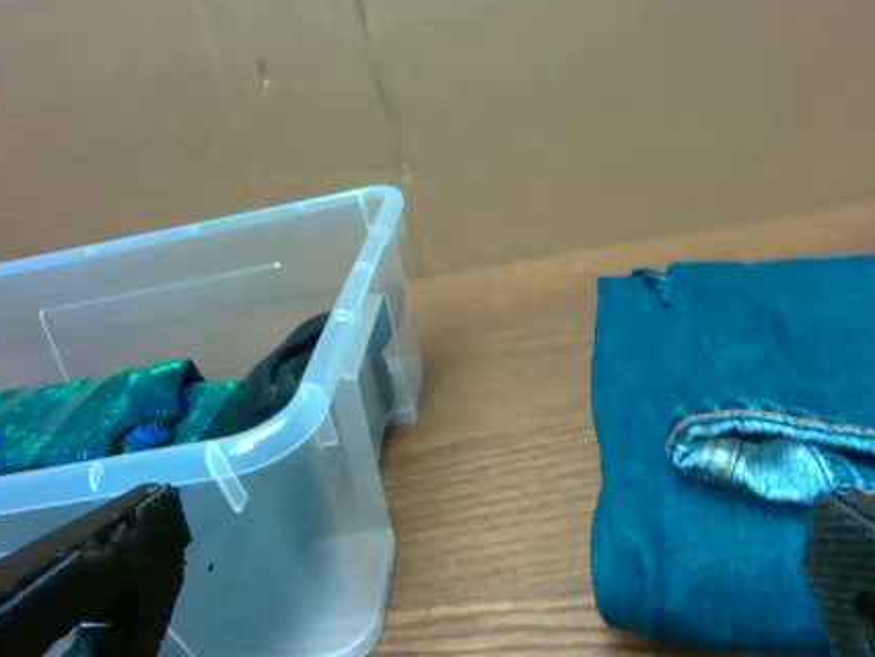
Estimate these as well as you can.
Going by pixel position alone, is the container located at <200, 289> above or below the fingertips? above
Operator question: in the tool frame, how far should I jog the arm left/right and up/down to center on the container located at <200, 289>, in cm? 21.4 centimetres left; 13.1 centimetres down
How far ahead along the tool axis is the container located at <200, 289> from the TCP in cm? around 36.0 centimetres
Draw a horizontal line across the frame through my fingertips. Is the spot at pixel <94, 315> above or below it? above
